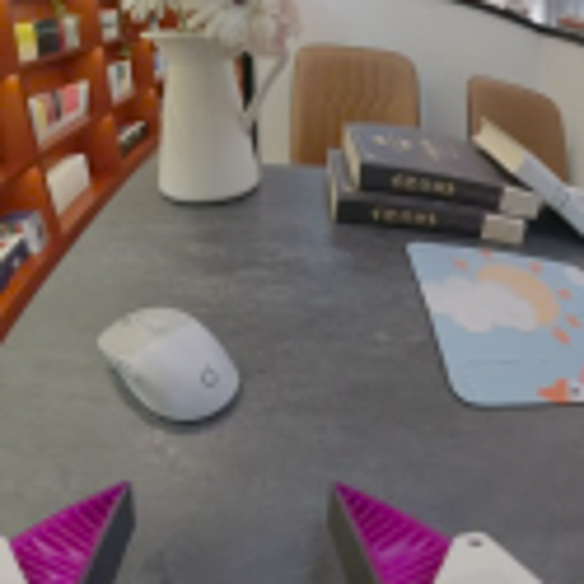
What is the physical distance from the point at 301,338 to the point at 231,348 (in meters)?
0.052

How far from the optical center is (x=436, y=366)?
288mm

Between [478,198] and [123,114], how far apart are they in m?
2.930

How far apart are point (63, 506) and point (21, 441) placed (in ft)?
0.204

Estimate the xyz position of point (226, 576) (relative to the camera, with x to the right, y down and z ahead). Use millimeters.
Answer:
(-27, 141, 166)

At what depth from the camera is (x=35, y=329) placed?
0.296 m

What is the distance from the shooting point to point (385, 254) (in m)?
0.400

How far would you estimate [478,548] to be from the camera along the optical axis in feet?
0.293

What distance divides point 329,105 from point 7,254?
138.7 cm

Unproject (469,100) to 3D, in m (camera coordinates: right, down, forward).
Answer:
(0.516, -0.540, 0.972)

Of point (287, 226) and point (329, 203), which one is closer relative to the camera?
point (287, 226)

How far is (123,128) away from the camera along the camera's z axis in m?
2.658

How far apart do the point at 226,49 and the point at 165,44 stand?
6.6 cm

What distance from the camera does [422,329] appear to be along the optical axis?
1.042ft

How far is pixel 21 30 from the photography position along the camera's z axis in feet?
4.100

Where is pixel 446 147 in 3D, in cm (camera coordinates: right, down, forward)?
(21.2, -19.6, 49.8)

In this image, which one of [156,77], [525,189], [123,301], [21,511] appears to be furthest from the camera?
[156,77]

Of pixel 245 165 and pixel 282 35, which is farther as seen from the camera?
pixel 245 165

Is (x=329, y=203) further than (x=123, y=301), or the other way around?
(x=329, y=203)

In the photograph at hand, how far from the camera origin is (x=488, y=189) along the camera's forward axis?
0.426 m

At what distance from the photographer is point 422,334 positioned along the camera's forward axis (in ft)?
1.028

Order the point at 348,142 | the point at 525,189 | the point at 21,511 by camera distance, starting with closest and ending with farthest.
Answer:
the point at 21,511 < the point at 525,189 < the point at 348,142

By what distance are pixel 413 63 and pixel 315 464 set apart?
1.316 m
